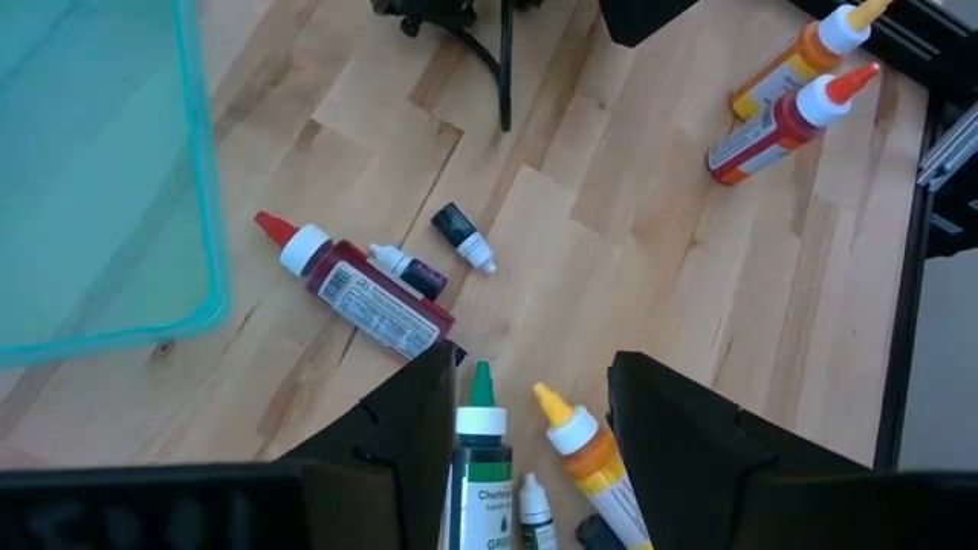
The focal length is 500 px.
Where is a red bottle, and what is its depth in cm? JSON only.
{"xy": [388, 310], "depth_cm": 25.7}
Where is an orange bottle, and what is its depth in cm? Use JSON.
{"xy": [833, 37], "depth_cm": 31.5}
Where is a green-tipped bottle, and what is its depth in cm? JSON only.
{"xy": [480, 475], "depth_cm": 24.9}
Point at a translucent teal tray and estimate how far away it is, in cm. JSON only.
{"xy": [113, 265], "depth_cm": 26.0}
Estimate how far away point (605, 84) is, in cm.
37.0
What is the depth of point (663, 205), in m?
0.36
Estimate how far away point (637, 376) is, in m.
0.09
